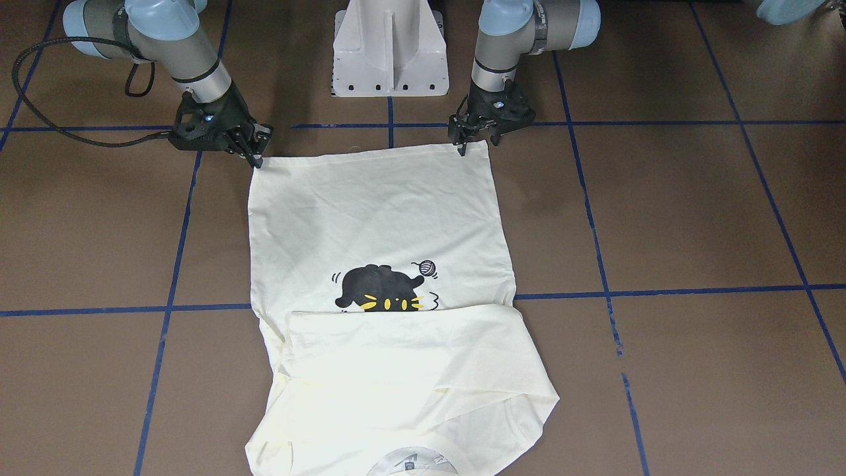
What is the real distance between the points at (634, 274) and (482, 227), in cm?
30.7
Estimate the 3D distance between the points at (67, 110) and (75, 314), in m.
0.467
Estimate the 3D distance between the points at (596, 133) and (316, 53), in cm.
67.2
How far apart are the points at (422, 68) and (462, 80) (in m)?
0.098
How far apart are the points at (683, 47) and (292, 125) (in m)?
0.975
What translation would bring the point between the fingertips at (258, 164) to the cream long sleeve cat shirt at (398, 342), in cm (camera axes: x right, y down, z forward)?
27.1, 32.2, -7.0
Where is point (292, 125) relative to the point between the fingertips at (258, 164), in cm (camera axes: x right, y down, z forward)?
3.1, -10.6, 12.0
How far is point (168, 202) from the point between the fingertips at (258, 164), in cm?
19.9
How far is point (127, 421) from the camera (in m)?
0.727
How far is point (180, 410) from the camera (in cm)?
74.7
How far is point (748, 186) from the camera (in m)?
0.972
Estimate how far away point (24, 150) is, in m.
0.926
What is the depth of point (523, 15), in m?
0.680
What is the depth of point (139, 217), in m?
0.883
